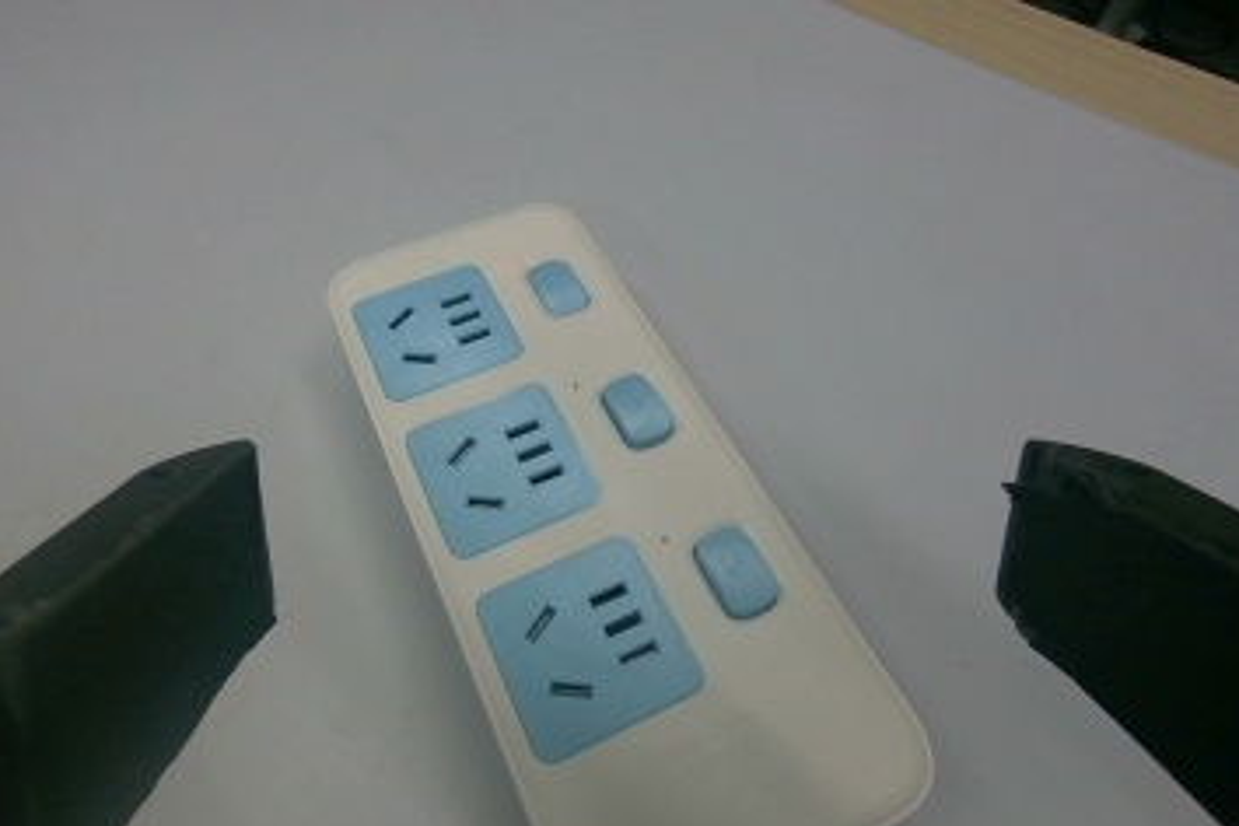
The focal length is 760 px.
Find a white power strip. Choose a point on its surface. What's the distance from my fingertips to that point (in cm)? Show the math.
Where the fingertips would meet: pixel (625, 463), depth ~ 11.2 cm
White power strip: pixel (596, 509), depth ~ 15.9 cm
Ahead = object depth - fingertip depth = 15.9 - 11.2 = 4.7 cm
Right of the fingertips ~ -0.2 cm
Down from the fingertips ~ 1.2 cm
Straight-line distance = sqrt(ahead**2 + right**2 + down**2) = sqrt(4.7**2 + (-0.2)**2 + 1.2**2) = 4.9 cm
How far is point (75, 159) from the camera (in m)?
0.27
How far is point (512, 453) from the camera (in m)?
0.17
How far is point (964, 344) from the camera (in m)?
0.22
